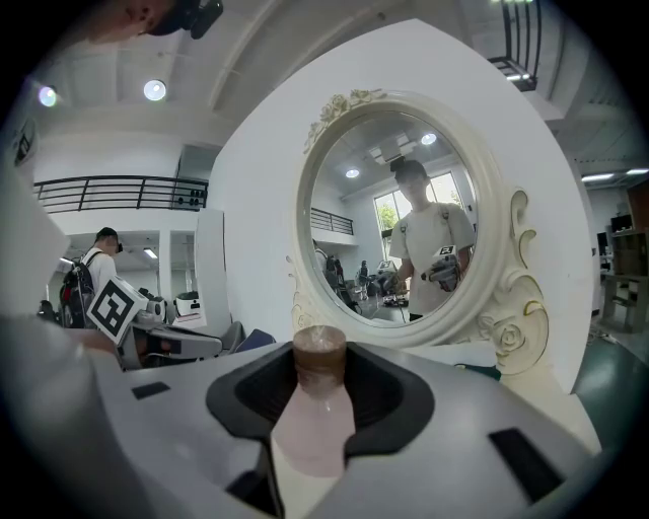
Q: From where this photo was taken, how far away is the point at x=358, y=236? Use millimeters.
A: 390
Q: Estimate the distance that separates the point at x=358, y=236 and the point at x=367, y=267. Use millimeters.
A: 83
Q: Which one is closer to the lens, the point at x=381, y=341 or the point at x=225, y=275, in this image?
A: point at x=381, y=341
Q: Tell me how far into the scene the point at x=205, y=244 sits, measured from the camera. Use millimeters.
A: 1278
Q: Which is farther out, the point at x=367, y=267 or the point at x=272, y=304?
A: point at x=272, y=304
Q: What's the camera's distance to the point at x=206, y=251? Use millimeters.
A: 1280
Q: How distant is the point at x=381, y=341 from the point at x=205, y=244? Use millimeters.
A: 1664
